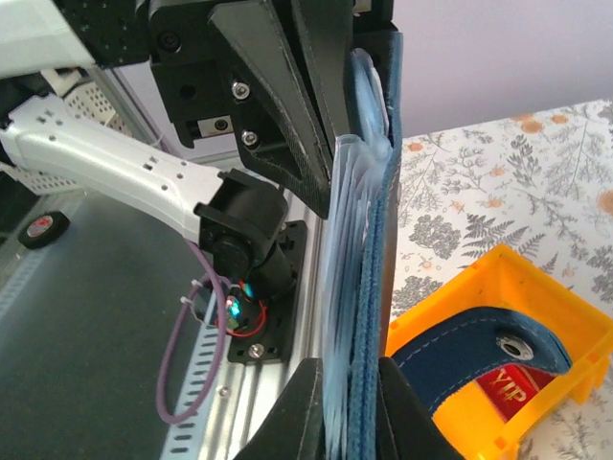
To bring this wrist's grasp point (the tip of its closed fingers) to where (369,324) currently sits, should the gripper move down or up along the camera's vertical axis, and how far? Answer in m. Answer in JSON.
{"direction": "up", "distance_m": 0.020}

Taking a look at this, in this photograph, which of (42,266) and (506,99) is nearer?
(506,99)

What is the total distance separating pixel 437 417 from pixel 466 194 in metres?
0.282

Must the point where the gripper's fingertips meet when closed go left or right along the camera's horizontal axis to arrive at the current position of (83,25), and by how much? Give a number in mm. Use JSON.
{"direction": "left", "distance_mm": 145}

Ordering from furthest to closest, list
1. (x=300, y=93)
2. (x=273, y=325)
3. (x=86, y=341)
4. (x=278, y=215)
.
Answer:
(x=86, y=341)
(x=273, y=325)
(x=278, y=215)
(x=300, y=93)

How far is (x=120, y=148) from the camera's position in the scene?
40.0 cm

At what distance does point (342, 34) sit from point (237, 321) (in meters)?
0.381

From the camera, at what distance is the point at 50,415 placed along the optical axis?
477 millimetres

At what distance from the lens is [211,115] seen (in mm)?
182

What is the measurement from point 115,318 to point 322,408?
54.6cm

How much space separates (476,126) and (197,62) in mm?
532

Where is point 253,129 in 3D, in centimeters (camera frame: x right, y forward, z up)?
(-2.0, 16.5, 3.9)

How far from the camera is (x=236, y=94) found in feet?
0.500

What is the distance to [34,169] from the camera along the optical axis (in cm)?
41.3

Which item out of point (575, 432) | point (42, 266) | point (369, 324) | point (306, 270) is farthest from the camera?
point (42, 266)

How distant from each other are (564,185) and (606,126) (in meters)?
0.128

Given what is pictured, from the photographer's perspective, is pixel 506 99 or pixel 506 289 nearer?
pixel 506 289

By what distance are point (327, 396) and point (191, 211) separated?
341mm

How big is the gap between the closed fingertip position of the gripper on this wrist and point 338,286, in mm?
35

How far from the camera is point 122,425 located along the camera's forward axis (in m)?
0.439

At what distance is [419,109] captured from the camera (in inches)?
25.18

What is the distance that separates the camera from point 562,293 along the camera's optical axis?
298 millimetres

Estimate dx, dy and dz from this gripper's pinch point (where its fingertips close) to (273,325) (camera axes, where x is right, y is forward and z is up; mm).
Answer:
(-46, 358, -69)

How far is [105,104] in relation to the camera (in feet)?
2.334

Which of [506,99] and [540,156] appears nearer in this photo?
[540,156]

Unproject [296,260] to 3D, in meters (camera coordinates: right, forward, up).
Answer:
(-0.011, 0.510, -0.037)

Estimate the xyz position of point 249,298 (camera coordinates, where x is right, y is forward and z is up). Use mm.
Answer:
(-64, 476, -78)
